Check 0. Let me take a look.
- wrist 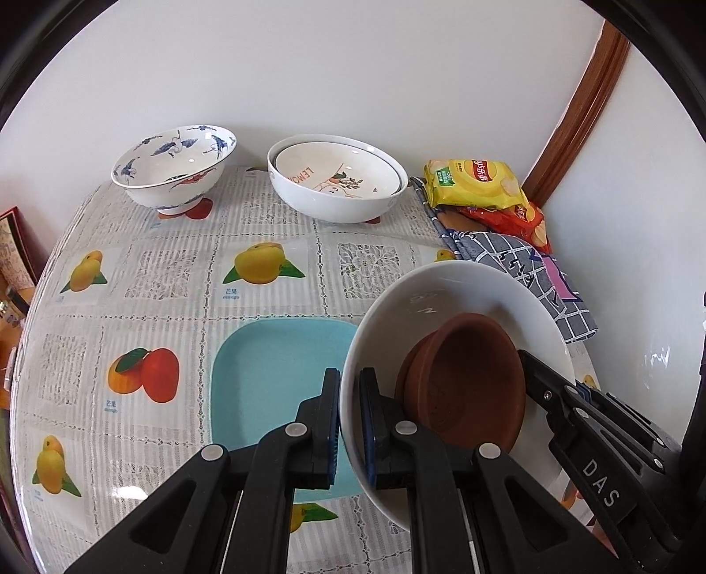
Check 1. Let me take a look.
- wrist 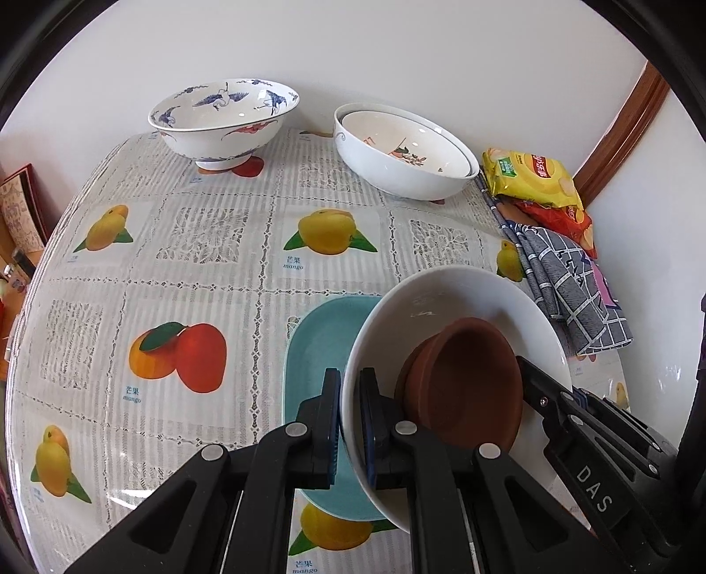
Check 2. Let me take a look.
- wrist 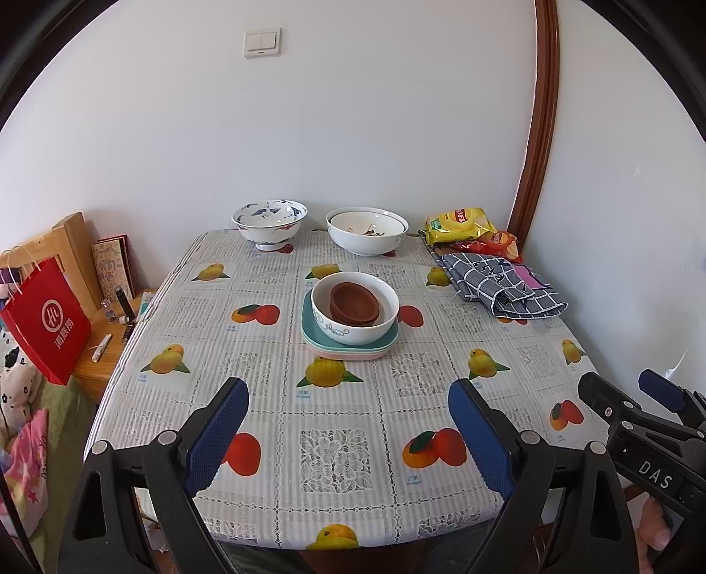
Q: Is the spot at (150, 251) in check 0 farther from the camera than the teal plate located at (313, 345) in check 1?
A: yes
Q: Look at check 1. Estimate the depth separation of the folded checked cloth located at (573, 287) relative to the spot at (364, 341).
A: about 6.1 inches
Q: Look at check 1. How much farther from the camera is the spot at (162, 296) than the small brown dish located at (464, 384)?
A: about 2.4 inches
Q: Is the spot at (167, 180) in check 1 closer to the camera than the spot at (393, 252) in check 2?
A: yes
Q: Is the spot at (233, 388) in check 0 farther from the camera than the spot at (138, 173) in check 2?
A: no
